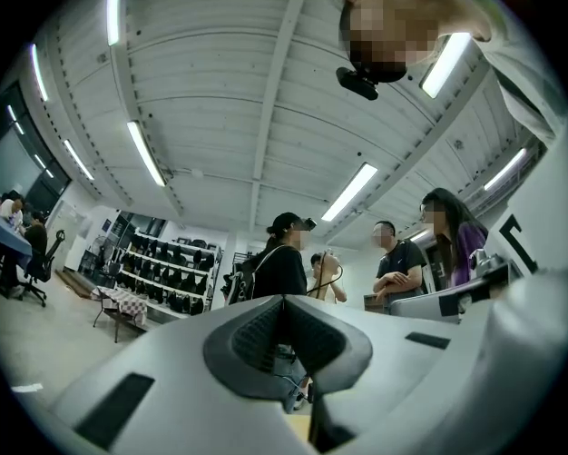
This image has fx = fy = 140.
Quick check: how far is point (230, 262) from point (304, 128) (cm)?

287.1 cm.

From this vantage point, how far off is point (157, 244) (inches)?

84.9 in.

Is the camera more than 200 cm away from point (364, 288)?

Yes.

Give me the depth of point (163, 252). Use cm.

215.6 cm.

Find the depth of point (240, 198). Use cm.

267.7 cm.

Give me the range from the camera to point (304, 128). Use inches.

57.7 in.

